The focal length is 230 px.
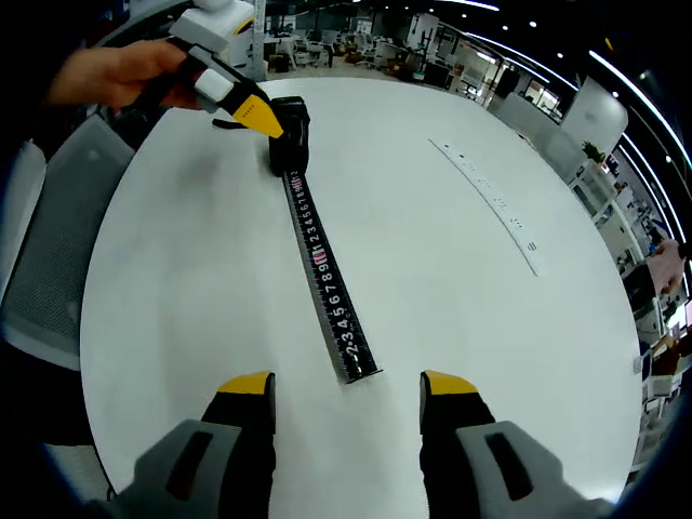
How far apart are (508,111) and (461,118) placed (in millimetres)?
494

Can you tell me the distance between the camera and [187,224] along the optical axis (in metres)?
0.201

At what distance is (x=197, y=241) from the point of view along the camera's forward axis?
0.633 ft

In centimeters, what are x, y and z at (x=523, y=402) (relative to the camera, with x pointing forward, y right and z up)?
(15.6, 18.1, -14.1)

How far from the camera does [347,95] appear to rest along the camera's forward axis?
0.434 m

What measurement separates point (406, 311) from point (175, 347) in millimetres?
201

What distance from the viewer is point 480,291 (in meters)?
0.213

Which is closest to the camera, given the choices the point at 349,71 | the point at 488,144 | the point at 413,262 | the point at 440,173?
the point at 413,262

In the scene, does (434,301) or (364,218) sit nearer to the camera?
(434,301)

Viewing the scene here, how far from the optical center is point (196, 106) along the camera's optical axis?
0.150 metres

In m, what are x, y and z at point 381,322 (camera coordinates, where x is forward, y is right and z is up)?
(0.183, 0.025, -0.045)

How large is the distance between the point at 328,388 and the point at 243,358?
68 mm

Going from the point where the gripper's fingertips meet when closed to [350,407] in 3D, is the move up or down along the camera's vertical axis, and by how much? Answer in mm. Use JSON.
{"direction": "down", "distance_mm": 41}

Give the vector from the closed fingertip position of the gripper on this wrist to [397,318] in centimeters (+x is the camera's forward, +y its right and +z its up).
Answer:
(6.1, 3.5, 1.9)

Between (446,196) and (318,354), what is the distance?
0.251 m

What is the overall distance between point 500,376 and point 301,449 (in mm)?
188

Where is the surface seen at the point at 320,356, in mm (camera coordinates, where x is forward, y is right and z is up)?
(163, -22, -66)

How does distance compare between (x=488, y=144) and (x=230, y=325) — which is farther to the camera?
(x=488, y=144)

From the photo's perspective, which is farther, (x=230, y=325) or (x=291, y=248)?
(x=291, y=248)

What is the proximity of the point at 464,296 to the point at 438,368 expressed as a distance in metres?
0.078

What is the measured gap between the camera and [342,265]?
0.204 metres

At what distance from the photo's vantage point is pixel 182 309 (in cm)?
15.8

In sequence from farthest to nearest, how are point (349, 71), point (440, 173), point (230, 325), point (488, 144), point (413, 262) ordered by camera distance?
point (349, 71) > point (488, 144) > point (440, 173) > point (413, 262) > point (230, 325)

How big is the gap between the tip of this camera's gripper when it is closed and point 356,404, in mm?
45

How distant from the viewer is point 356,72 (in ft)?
10.271

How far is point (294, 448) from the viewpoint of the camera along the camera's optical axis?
0.408 ft

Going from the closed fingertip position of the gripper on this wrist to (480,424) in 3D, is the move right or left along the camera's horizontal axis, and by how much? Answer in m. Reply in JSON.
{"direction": "right", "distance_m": 0.041}
